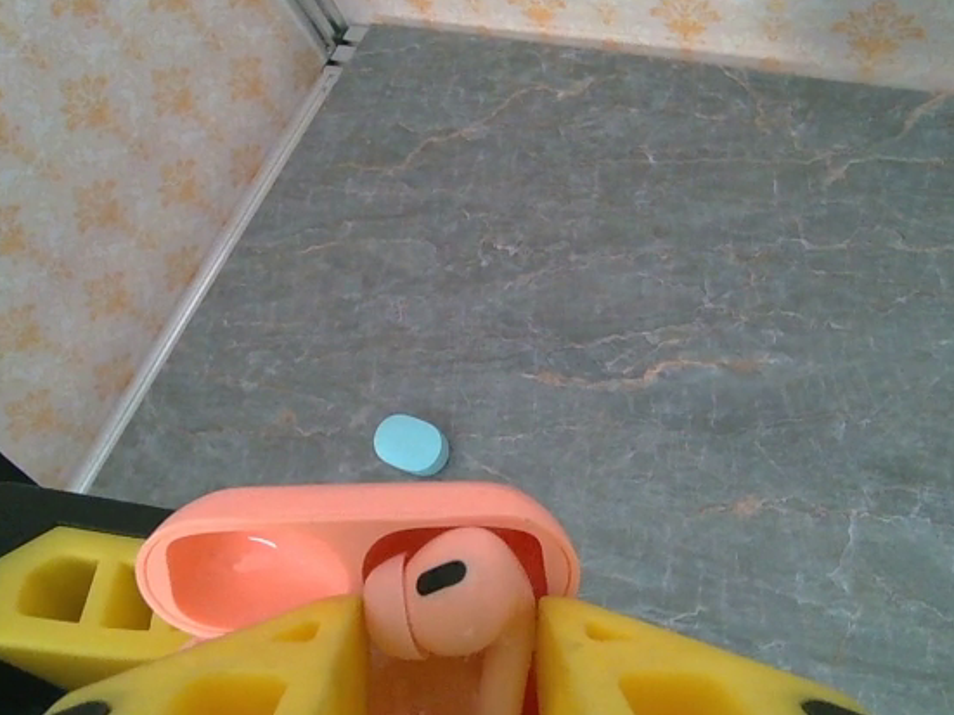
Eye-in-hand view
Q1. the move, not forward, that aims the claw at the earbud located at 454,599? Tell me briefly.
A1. 0.0 cm to the right and 1.2 cm up, roughly.

